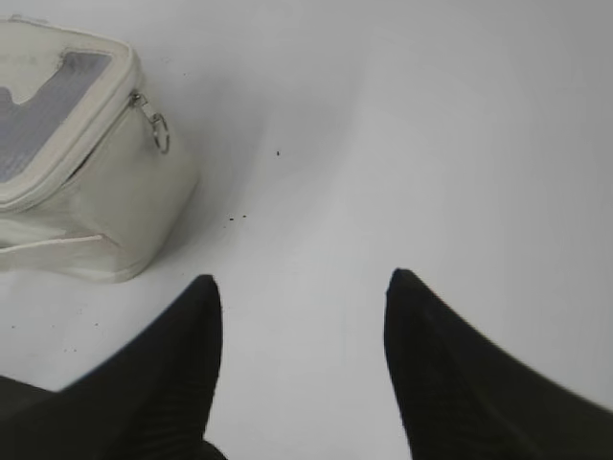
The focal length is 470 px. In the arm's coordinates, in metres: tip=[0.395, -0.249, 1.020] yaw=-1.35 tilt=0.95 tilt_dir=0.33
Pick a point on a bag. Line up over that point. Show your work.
Bag: pixel (86, 183)
Spot straight below the gripper: (348, 414)
Gap right in the picture ~ -0.147 m
Gap up in the picture ~ 0.123 m
Picture right, in the arm's axes = (cos(yaw), sin(yaw)) = (cos(-1.35), sin(-1.35)) = (0.219, -0.976)
Picture up, in the arm's axes = (-sin(yaw), cos(yaw)) = (0.976, 0.219)
Move = gap right * picture right + gap up * picture up = -0.147 * (0.219, -0.976) + 0.123 * (0.976, 0.219) = (0.088, 0.170) m
New position = tip + move = (0.395, -0.249) + (0.088, 0.170) = (0.483, -0.079) m
Distance to move = sqrt(0.088**2 + 0.170**2) = 0.191 m
Lined up already (within 0.02 m)? 0.191 >= 0.02, so no
